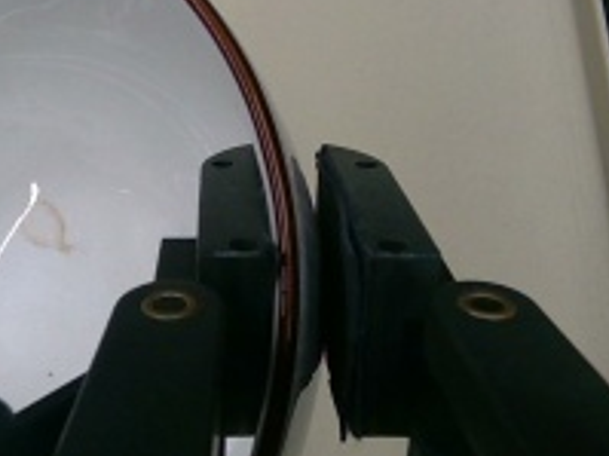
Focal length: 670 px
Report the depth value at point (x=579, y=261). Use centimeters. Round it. 25 cm
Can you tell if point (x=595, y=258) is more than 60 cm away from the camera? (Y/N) N
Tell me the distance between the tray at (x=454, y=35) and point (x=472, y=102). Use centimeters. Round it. 3 cm
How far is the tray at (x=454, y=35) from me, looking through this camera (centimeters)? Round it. 27 cm
